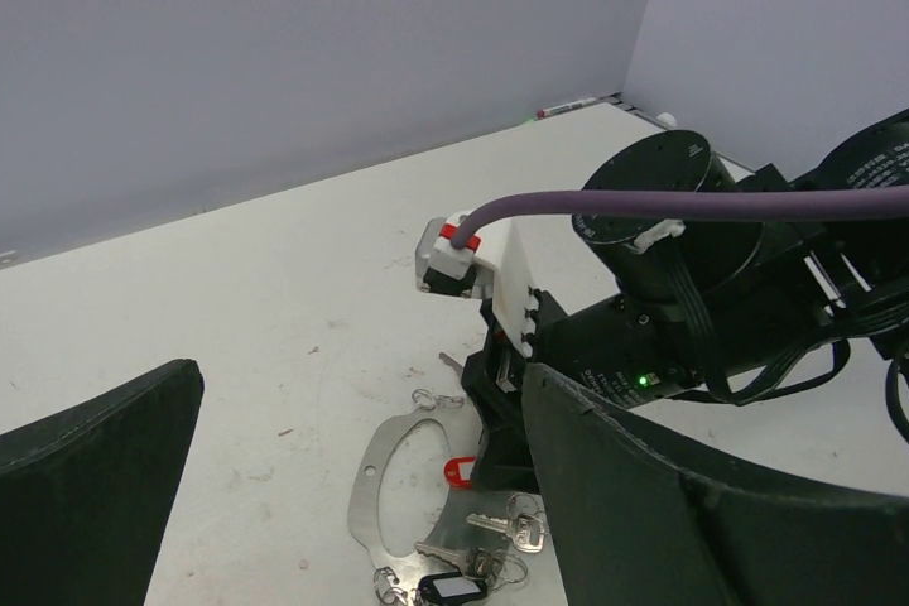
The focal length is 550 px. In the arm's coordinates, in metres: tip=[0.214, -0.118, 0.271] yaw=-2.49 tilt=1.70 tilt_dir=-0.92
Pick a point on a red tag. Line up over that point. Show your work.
Red tag: at (453, 470)
Spot straight below the gripper: below the image
Error right in the image ≈ 0.060 m
Error up in the image ≈ 0.124 m
Image right, in the arm's axes = (cos(yaw), sin(yaw)) = (cos(-2.49), sin(-2.49)) = (-0.795, -0.606)
Image up, in the arm's axes = (-sin(yaw), cos(yaw)) = (0.606, -0.795)
Move = error right · image right + error up · image up = 0.060 · (-0.795, -0.606) + 0.124 · (0.606, -0.795) = (0.027, -0.135) m
Goal = tip + move = (0.214, -0.118) + (0.027, -0.135) = (0.241, -0.253) m
Distance to move = √(0.027² + (-0.135)²) = 0.138 m
Lined up already (within 0.02 m)? 0.138 ≥ 0.02, so no
